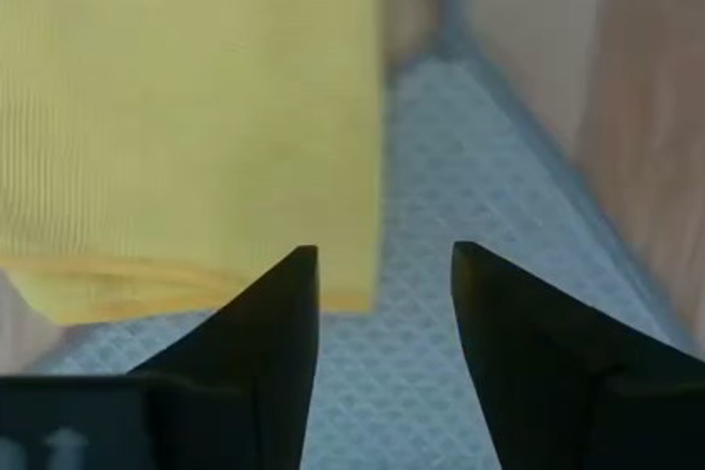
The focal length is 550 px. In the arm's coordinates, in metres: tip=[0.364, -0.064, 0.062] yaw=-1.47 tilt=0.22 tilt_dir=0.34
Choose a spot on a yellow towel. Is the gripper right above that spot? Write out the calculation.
Yellow towel: pixel (135, 2)
Going straight down, the gripper lands at: (376, 206)
Gap right in the picture ≈ -0.075 m
Gap up in the picture ≈ 0.065 m
Picture right, in the arm's axes = (cos(yaw), sin(yaw)) = (cos(-1.47), sin(-1.47)) = (0.101, -0.995)
Picture up, in the arm's axes = (-sin(yaw), cos(yaw)) = (0.995, 0.101)
Move = gap right × picture right + gap up × picture up = -0.075 × (0.101, -0.995) + 0.065 × (0.995, 0.101) = (0.057, 0.081) m
New position = tip + move = (0.364, -0.064) + (0.057, 0.081) = (0.421, 0.017) m
Distance to move = √(0.057² + 0.081²) = 0.099 m
Lined up (within 0.02 m)? 0.099 ≥ 0.02, so no
